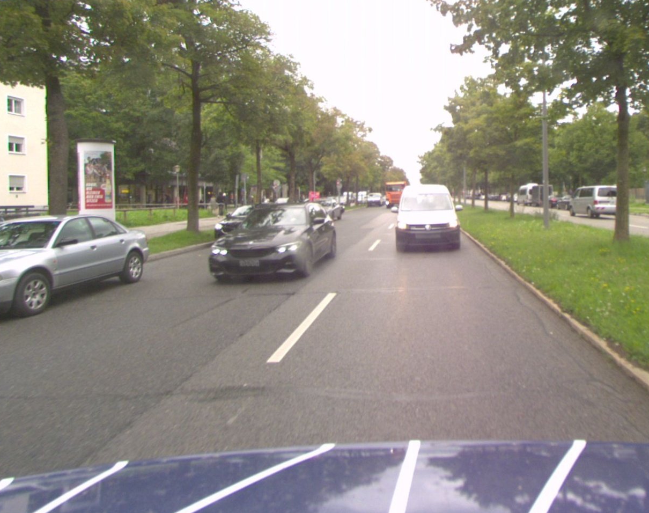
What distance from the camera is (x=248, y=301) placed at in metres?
8.49

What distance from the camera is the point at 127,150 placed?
50.3 metres

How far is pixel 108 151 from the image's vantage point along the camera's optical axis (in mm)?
23471

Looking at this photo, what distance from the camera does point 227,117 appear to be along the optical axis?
2174cm

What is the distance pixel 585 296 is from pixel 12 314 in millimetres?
7704

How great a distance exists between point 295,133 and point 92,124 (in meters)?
29.4

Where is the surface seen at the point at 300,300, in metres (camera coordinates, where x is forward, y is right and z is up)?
(8.35, -0.29, -0.69)

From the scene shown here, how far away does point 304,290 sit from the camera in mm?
9142

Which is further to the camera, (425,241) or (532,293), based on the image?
(425,241)

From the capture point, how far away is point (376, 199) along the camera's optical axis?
6764cm

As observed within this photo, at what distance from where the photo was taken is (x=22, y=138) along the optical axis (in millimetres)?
41355

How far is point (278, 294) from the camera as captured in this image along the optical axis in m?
8.91

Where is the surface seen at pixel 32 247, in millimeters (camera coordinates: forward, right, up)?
(9761, -4938, 246)

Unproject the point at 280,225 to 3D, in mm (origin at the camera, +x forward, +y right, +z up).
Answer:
(12615, -945, 826)

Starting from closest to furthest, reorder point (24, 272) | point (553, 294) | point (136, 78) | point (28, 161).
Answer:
1. point (553, 294)
2. point (24, 272)
3. point (136, 78)
4. point (28, 161)

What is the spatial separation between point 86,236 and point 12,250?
125cm

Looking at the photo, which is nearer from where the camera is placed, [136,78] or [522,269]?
[522,269]

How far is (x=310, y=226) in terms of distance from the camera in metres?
10.6

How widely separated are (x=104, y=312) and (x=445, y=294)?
540 centimetres

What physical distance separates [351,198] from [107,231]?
49.3 m

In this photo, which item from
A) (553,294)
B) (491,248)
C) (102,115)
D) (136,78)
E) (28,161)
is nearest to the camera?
(553,294)

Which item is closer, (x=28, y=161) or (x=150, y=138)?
(x=28, y=161)

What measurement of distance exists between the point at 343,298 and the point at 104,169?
18705 mm
